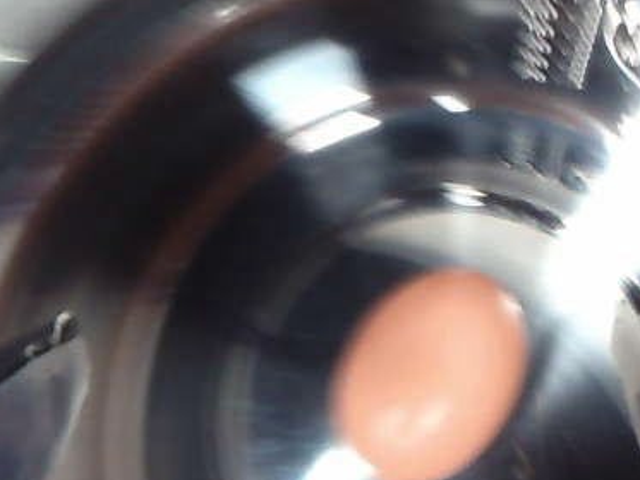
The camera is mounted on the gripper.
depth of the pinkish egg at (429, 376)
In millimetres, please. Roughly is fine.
188 mm

